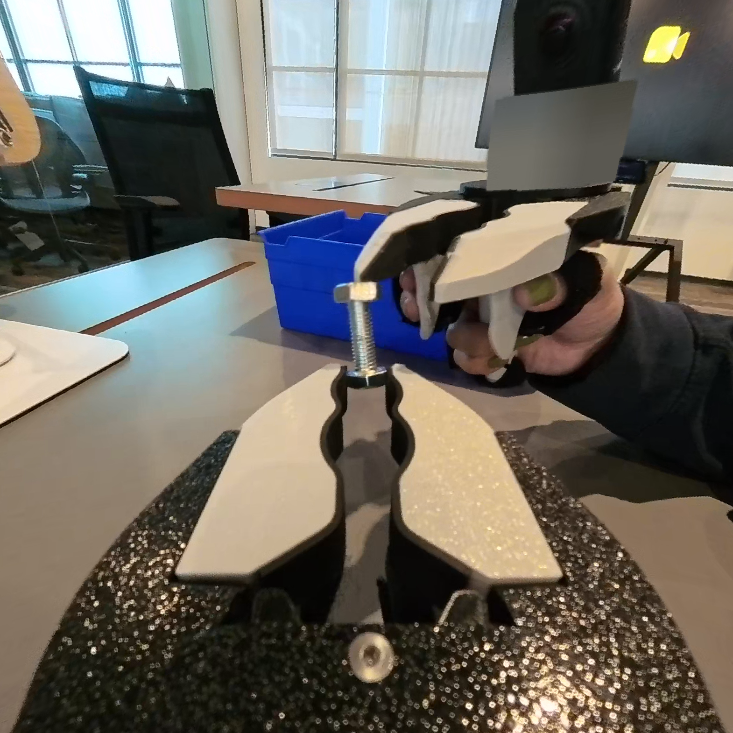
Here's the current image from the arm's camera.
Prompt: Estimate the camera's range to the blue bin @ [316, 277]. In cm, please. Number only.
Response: 37.9

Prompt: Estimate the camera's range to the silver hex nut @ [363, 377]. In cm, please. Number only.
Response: 12.3

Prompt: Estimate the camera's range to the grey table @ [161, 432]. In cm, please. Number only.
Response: 26.4

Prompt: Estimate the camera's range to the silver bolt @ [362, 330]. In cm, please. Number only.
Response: 12.1

